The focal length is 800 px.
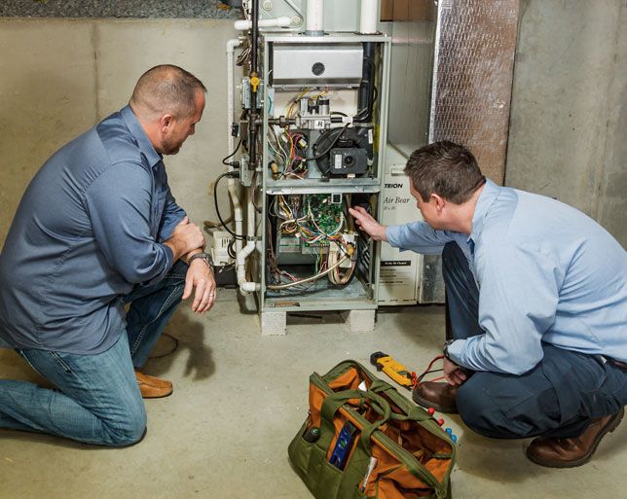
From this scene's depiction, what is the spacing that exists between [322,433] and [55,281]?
936 millimetres

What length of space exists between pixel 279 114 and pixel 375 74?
0.41m

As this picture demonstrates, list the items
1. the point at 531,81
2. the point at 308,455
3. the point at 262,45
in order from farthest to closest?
the point at 531,81
the point at 262,45
the point at 308,455

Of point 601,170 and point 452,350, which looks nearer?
point 452,350

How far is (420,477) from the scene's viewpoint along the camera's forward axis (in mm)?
2066

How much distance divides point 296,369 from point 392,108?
1.46 metres

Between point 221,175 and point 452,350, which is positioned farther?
point 221,175

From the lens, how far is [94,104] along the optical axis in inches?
145

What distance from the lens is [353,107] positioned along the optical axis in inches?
128

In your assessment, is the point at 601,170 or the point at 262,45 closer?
the point at 262,45

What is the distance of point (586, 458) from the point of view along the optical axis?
2523mm

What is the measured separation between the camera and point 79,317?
249 cm

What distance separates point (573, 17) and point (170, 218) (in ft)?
6.65

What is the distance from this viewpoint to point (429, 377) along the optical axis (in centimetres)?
307

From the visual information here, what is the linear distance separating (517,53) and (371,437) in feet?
7.08

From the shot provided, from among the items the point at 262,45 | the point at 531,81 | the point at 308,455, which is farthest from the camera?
the point at 531,81

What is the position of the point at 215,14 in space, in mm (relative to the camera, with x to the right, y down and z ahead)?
(-444, -1068, 3623)

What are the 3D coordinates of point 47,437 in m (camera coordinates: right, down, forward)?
(-0.87, 0.61, 2.60)

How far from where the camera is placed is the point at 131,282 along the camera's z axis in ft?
8.32

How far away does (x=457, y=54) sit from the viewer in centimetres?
327

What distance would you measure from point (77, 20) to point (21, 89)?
15.9 inches

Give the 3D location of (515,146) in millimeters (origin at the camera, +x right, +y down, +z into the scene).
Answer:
(949, -485, 3754)

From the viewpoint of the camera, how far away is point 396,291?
3600 millimetres
